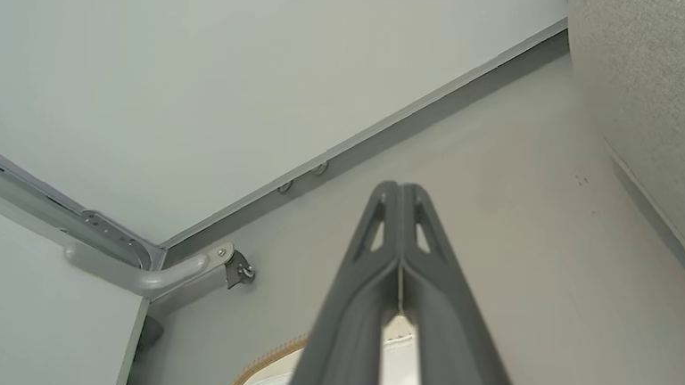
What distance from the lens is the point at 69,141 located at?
78.8cm

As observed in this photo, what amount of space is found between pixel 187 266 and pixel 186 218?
0.119 metres

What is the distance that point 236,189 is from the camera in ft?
2.910

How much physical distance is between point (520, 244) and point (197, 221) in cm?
65.5

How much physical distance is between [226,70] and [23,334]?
49.3 cm

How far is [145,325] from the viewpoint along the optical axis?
0.926m

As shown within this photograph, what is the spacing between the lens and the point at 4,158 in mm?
807

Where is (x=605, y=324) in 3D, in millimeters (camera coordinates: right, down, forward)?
(284, 144, 460)

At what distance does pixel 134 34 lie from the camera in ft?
2.157

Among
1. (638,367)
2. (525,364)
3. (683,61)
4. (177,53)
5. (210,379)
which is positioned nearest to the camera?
(683,61)

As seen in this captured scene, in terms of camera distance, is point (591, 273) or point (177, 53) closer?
point (591, 273)

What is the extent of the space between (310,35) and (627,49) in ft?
1.558

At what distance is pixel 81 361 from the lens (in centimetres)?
74.6

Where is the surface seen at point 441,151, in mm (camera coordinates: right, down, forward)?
(175, -71, 758)

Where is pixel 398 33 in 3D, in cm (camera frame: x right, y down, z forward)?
(8.8, -25.0, 66.8)

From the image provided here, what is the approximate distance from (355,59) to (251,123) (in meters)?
0.218

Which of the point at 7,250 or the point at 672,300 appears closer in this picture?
the point at 672,300

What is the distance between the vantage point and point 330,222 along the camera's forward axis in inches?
32.59

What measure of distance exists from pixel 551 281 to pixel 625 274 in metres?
0.081

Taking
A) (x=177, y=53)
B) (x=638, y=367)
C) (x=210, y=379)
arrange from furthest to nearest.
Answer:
(x=210, y=379), (x=177, y=53), (x=638, y=367)

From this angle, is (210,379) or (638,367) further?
(210,379)

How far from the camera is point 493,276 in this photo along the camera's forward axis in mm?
572

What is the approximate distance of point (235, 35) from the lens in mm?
664
